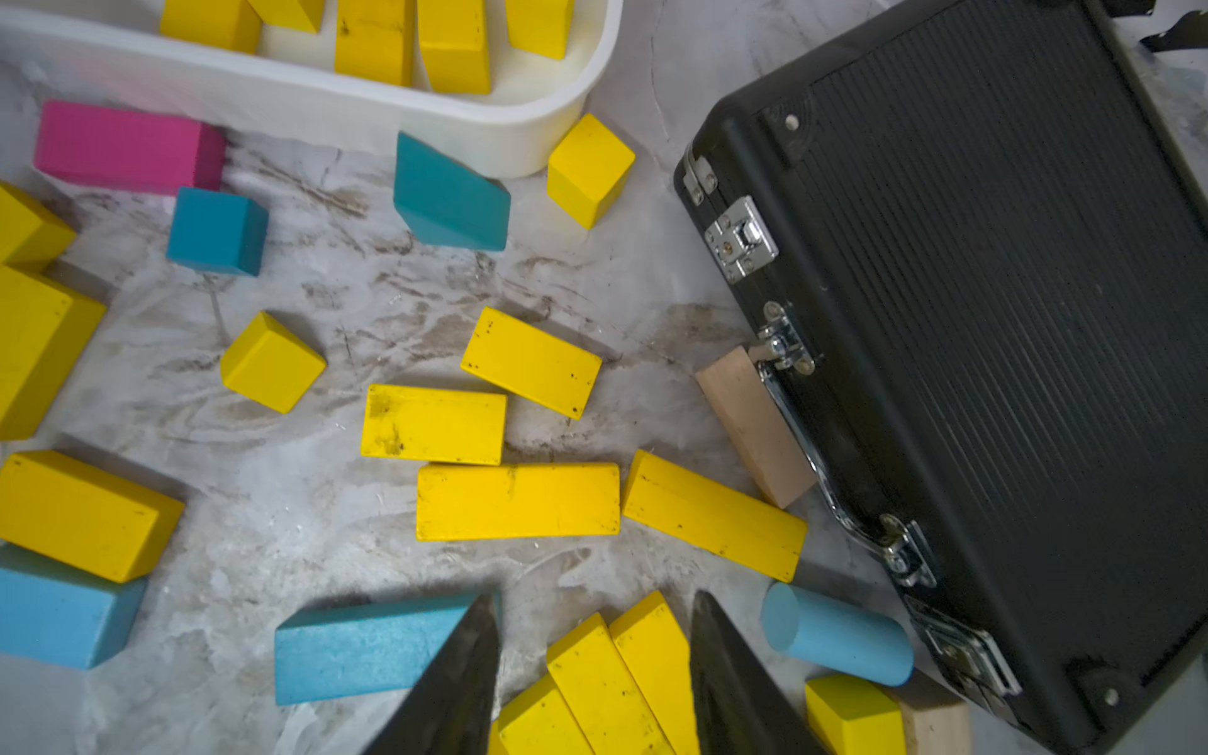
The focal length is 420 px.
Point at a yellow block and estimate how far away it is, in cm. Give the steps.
Pixel: (677, 501)
Edges: (626, 480), (800, 553)
Size in the image = √((800 − 626)² + (553 − 480)²) = 189 px
True size ≈ 9.3 cm
Depth = focal length × true size ÷ size in the image = 420 × 9.3 ÷ 189 = 20.7 cm
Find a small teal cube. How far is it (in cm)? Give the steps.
Pixel: (220, 224)
Edges: (211, 272), (225, 194)
Size in the image = √((225 − 211)² + (272 − 194)²) = 79 px
True size ≈ 3.2 cm
Depth = focal length × true size ÷ size in the image = 420 × 3.2 ÷ 79 = 17.0 cm
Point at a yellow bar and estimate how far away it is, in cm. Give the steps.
Pixel: (530, 499)
Edges: (417, 503), (619, 501)
Size in the image = √((619 − 417)² + (503 − 501)²) = 202 px
True size ≈ 9.0 cm
Depth = focal length × true size ÷ size in the image = 420 × 9.0 ÷ 202 = 18.7 cm
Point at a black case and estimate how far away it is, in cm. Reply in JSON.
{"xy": [941, 197], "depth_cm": 17.9}
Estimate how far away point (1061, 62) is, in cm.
19.4
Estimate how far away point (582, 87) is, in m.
0.156
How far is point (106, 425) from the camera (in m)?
0.184
